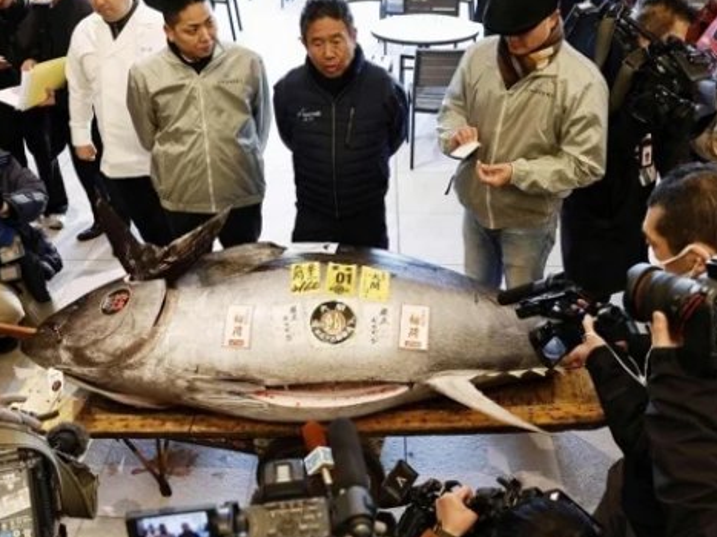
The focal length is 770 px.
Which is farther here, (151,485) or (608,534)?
(151,485)

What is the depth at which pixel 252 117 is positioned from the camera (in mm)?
2997

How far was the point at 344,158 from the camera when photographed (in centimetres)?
280

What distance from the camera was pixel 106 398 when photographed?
2451 millimetres

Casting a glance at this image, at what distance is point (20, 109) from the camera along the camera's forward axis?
138 inches

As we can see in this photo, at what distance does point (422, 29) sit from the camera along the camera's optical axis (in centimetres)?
559

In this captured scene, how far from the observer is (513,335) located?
2.41 metres

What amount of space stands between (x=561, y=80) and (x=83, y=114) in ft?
6.87

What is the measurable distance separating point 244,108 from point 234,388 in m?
1.16

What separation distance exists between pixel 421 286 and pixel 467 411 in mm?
415

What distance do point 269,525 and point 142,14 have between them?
2631mm

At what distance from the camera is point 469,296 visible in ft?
8.06

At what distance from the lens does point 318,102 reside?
2.75 m

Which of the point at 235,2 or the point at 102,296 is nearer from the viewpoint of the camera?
the point at 102,296

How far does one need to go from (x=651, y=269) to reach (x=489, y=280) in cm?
176

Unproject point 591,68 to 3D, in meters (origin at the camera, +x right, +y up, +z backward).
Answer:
(0.76, 0.65, -2.53)

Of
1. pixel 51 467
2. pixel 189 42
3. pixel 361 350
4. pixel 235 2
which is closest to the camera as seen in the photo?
pixel 51 467

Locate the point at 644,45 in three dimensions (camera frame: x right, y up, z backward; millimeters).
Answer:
(1063, 833, -2898)

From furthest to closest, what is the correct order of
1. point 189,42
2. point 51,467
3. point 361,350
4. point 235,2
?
1. point 235,2
2. point 189,42
3. point 361,350
4. point 51,467

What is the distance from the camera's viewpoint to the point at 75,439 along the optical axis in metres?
1.85

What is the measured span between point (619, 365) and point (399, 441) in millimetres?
1276

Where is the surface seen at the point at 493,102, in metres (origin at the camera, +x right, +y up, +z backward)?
(0.46, 0.56, -2.61)

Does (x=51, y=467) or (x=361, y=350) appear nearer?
(x=51, y=467)
